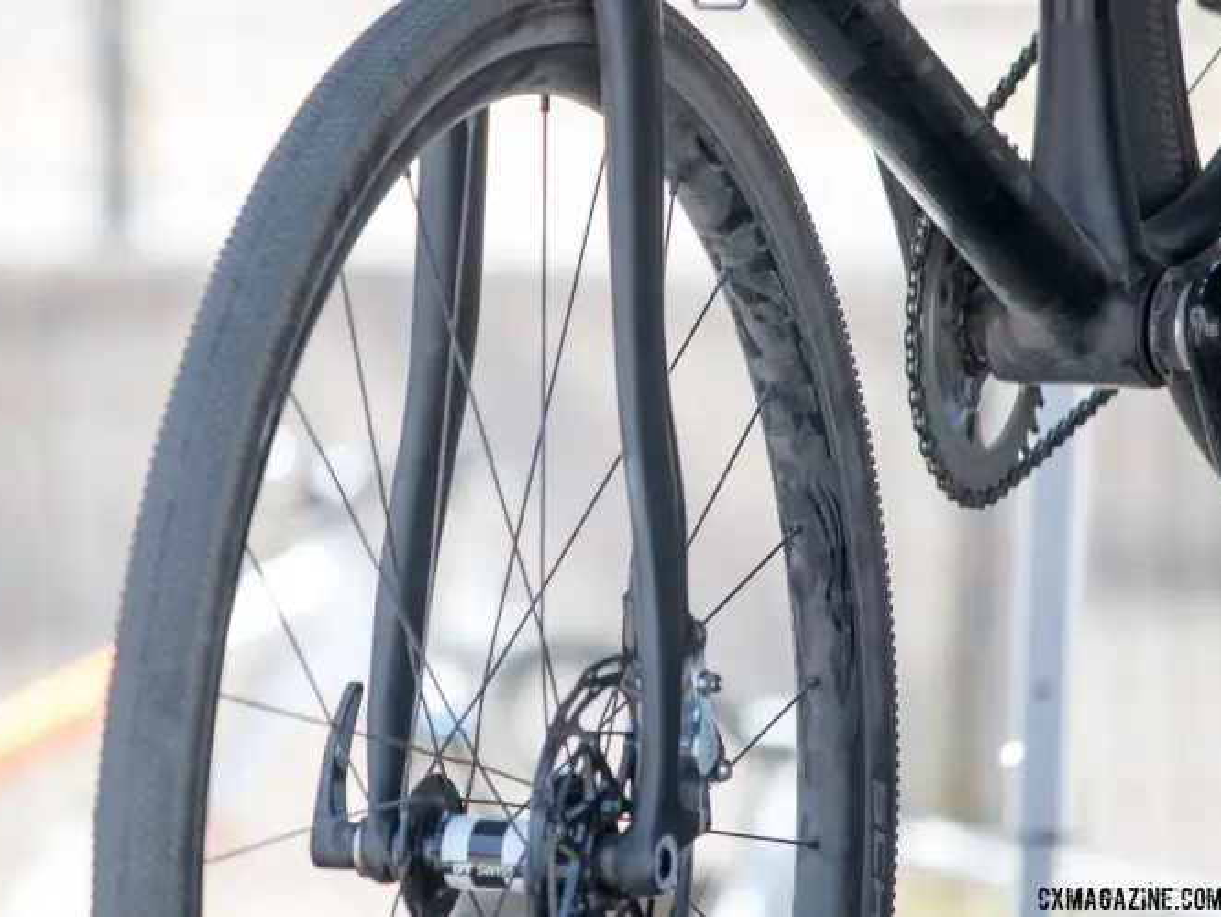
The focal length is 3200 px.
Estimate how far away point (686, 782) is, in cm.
120.8
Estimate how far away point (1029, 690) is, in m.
1.89
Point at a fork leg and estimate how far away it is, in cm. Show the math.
Location: (422, 464)
Opposite edges: (373, 877), (472, 118)
Size in the image = √((472 - 373)² + (877 - 118)²) = 765 px
True size ≈ 30.2 cm
Depth = focal length · true size / size in the image = 3200 · 30.2 / 765 = 126.3 cm
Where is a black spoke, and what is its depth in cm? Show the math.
Location: (541, 431)
Opposite edges: (475, 734), (602, 156)
Size in the image = √((602 - 475)² + (734 - 156)²) = 592 px
True size ≈ 23.7 cm
Depth = focal length · true size / size in the image = 3200 · 23.7 / 592 = 128.1 cm
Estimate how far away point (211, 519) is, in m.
1.05
